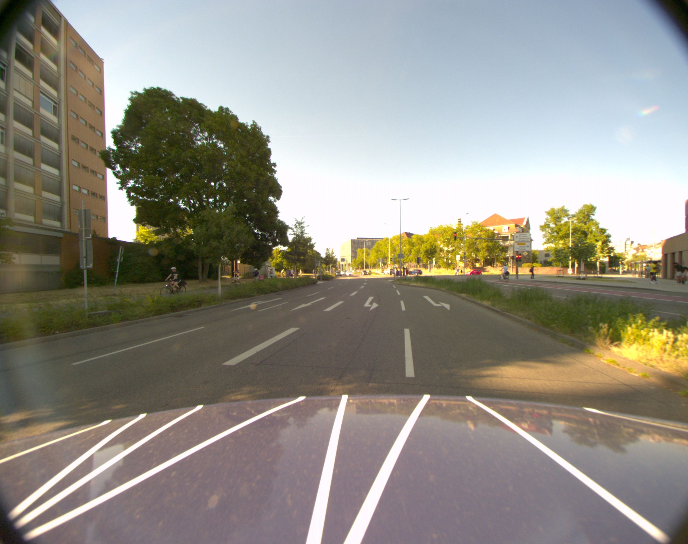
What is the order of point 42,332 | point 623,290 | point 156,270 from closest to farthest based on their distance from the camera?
point 42,332, point 623,290, point 156,270

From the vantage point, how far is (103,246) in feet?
79.8

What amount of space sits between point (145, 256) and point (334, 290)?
22.2 meters

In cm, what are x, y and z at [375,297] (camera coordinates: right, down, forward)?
(185, 137, 1483)

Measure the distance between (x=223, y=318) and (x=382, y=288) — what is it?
47.1 feet

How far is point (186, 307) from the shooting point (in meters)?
11.0

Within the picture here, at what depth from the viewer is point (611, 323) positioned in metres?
4.62

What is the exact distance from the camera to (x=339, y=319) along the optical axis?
858 cm

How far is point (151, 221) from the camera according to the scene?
26044 mm

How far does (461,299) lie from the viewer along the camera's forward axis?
12.1 m

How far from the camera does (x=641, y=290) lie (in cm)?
1635

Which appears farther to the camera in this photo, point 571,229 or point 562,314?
point 571,229

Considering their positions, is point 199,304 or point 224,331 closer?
point 224,331

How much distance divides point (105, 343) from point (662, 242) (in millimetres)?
49380

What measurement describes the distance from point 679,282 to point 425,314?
24.0m

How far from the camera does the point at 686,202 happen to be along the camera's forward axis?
2229cm

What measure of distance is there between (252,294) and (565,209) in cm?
10395

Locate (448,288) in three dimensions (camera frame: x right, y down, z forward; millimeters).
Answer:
(6762, 923, 15896)

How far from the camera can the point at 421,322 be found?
765 cm

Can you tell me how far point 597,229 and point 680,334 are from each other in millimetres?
95983

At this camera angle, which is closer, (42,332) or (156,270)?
(42,332)

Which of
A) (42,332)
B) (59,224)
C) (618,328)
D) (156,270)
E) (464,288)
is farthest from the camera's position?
(59,224)

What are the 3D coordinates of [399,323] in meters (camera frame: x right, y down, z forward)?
(1.70, 1.53, 7.67)
